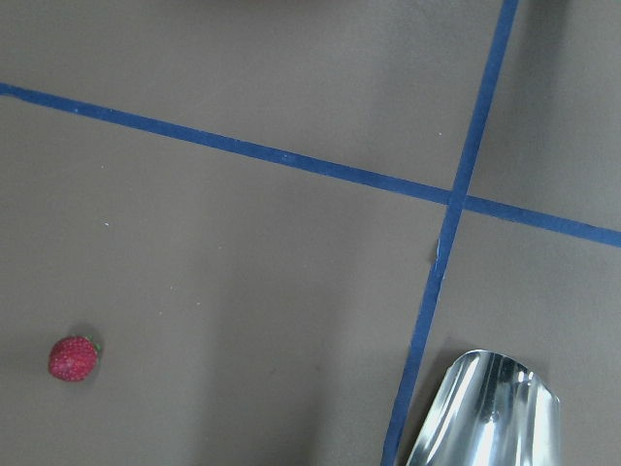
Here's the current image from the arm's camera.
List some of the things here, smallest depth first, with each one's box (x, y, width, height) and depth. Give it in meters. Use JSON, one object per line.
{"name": "shiny metal cup", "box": [408, 350, 153, 116], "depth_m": 0.286}
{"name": "red strawberry", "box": [49, 336, 50, 46], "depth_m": 0.307}

